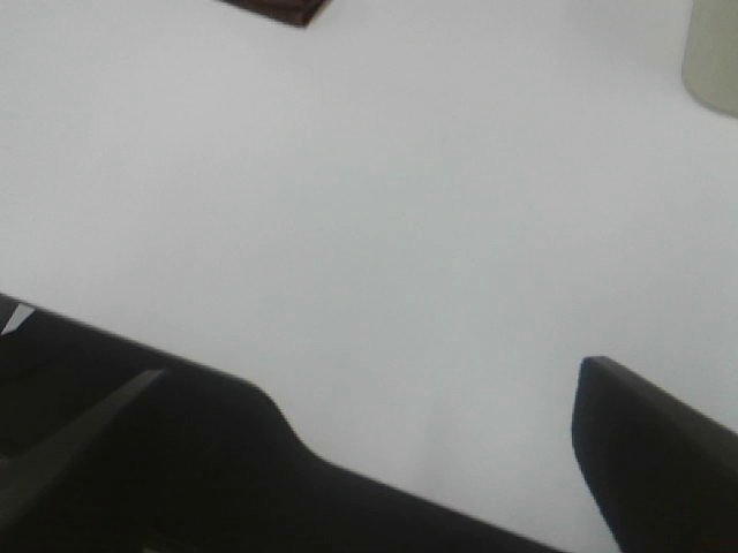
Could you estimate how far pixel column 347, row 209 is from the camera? 36.6 cm.
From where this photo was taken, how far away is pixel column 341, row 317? 33.8 cm.
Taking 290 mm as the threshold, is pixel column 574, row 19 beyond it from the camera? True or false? True.
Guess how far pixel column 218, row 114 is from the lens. 39.2 cm.
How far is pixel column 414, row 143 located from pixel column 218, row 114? 13.4 cm.
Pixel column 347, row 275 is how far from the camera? 34.8 cm.
